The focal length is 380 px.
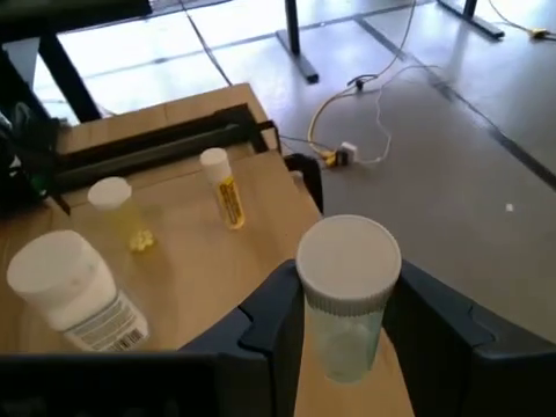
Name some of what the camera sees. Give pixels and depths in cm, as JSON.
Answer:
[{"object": "white cap", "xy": [348, 269], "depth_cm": 8.7}]

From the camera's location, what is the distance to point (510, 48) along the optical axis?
2.395 m

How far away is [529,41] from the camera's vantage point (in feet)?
7.959

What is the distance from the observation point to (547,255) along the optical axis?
4.390ft

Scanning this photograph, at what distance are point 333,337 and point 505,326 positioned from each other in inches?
1.97

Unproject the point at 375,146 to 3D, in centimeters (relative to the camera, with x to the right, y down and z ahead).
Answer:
(50.2, -31.7, 187.5)

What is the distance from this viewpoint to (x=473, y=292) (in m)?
1.281

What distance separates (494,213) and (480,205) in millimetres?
66

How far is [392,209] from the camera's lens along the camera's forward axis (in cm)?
158.9

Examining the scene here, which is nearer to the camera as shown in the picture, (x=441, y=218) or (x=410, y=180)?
(x=441, y=218)

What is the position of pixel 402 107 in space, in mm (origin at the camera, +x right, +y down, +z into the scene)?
(713, -580, 2080)

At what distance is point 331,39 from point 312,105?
2.803 ft

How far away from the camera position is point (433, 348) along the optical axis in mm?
68

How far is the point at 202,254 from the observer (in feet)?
1.005

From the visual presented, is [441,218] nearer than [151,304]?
No

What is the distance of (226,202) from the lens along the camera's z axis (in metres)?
0.293

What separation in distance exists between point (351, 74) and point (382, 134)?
64.2 centimetres
